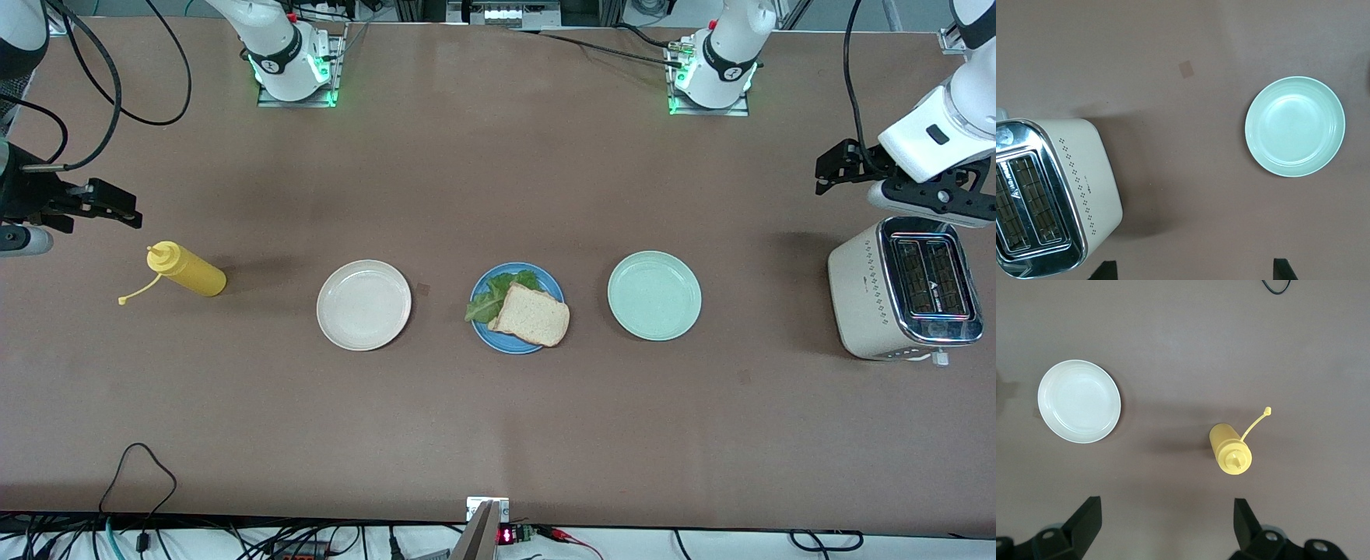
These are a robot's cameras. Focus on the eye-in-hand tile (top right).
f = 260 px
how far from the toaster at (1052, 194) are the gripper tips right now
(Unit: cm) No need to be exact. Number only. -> 33
